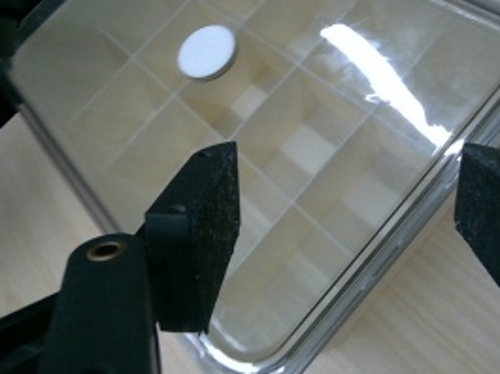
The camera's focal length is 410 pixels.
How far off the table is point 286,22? 0.024 metres
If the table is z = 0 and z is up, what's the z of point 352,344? 0.000 metres
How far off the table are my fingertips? 0.140 metres
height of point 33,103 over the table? 0.075 metres
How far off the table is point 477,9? 0.073 metres
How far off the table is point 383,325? 0.000 metres
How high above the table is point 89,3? 0.068 metres
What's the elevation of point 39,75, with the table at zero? 0.069 metres
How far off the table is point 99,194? 0.079 metres
